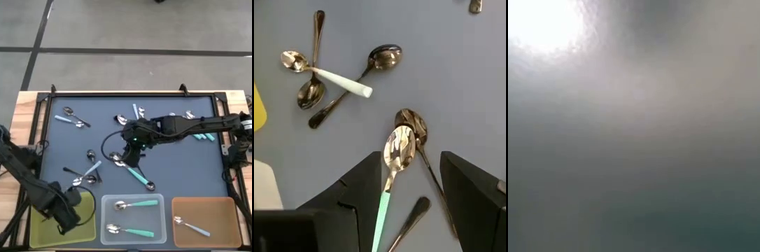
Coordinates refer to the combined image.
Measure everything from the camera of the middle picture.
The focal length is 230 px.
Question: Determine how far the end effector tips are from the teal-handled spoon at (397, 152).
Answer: Around 7.1 inches

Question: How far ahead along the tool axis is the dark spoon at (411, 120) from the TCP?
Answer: Around 7.2 inches

